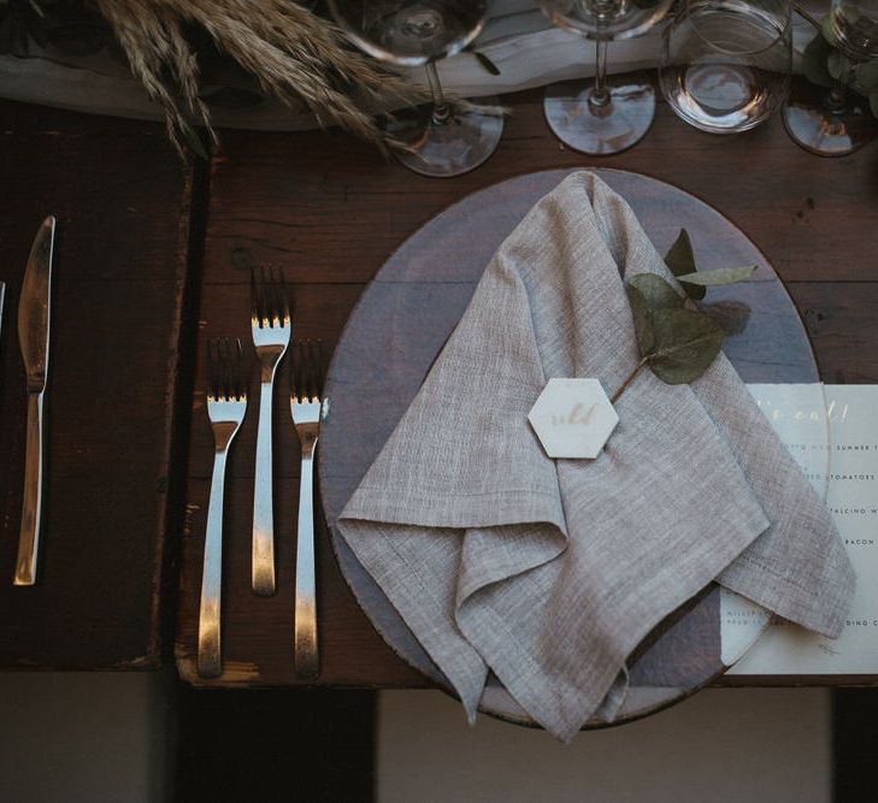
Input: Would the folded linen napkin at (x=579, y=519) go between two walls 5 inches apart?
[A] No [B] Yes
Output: A
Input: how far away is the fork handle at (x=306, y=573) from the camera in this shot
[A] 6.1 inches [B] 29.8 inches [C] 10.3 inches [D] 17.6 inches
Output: B
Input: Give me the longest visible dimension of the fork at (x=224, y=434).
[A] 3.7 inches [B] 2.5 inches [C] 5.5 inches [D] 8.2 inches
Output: D
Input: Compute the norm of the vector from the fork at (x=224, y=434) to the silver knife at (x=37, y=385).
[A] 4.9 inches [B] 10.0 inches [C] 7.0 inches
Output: A
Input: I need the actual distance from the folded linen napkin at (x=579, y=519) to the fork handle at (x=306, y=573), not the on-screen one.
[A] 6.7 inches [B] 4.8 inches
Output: A
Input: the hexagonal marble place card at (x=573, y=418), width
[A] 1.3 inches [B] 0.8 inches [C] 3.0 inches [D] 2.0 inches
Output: D
